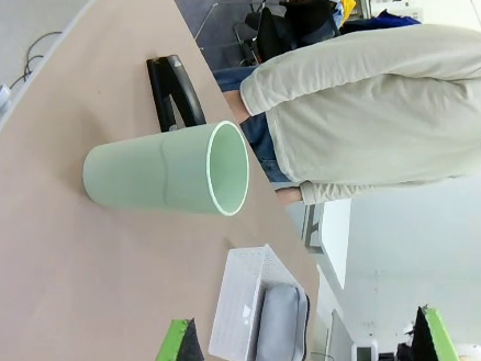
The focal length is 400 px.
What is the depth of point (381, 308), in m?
4.018
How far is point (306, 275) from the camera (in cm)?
122.9
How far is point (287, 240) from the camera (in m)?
1.052
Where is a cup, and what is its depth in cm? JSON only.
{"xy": [168, 170], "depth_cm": 33.4}
